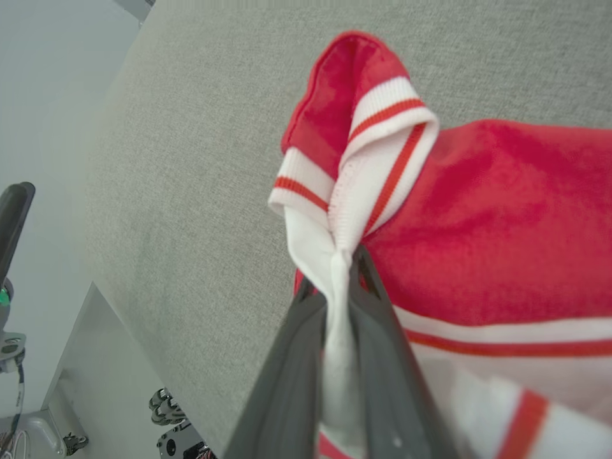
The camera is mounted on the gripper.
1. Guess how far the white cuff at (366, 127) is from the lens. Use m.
Looking through the camera, the white cuff at (366, 127) is about 0.097 metres away.
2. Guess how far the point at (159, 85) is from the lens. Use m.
Looking through the camera, the point at (159, 85) is about 0.340 metres away.
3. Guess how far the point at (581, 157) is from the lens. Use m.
Looking through the camera, the point at (581, 157) is about 0.115 metres away.
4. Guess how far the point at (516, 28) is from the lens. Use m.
Looking through the camera, the point at (516, 28) is about 0.151 metres away.
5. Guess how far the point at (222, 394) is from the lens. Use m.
Looking through the camera, the point at (222, 394) is about 0.201 metres away.
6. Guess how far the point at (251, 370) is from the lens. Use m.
Looking through the camera, the point at (251, 370) is about 0.190 metres away.
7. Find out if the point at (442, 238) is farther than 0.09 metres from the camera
Yes
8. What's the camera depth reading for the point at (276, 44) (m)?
The estimated depth of the point at (276, 44) from the camera is 0.251 metres.
